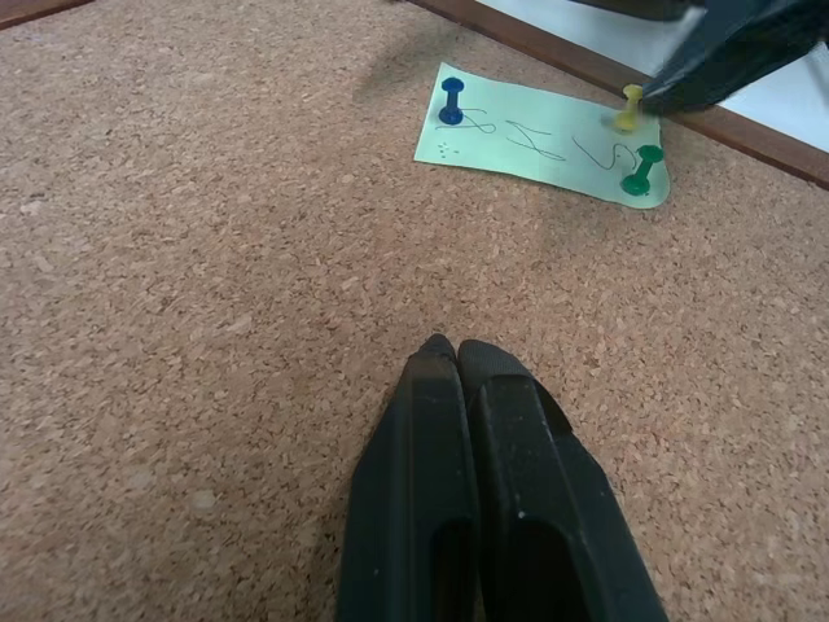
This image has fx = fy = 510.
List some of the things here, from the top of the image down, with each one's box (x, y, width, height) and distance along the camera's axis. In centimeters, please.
1. green paper note: [414, 63, 256, 146]; 15.9 cm
2. blue push pin: [439, 78, 25, 48]; 15.7 cm
3. yellow push pin: [614, 84, 28, 48]; 17.0 cm
4. green push pin: [620, 145, 43, 51]; 14.7 cm

